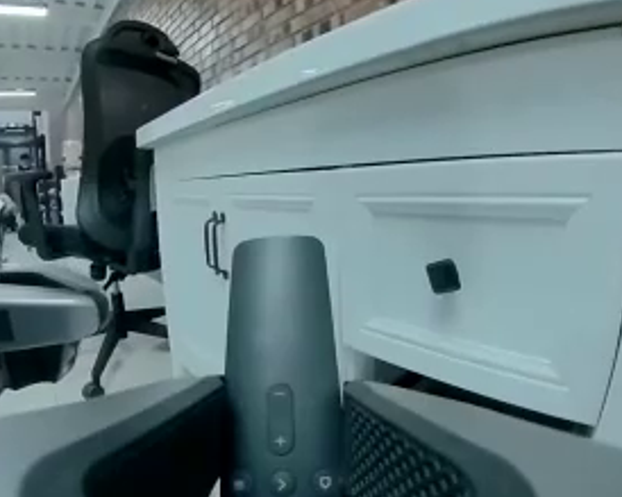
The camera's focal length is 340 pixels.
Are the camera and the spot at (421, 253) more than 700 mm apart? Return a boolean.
False
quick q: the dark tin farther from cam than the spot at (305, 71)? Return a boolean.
I'd need a view that shows the dark tin, and this one doesn't.
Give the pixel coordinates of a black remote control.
(282, 457)
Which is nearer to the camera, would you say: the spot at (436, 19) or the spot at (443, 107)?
The spot at (436, 19).
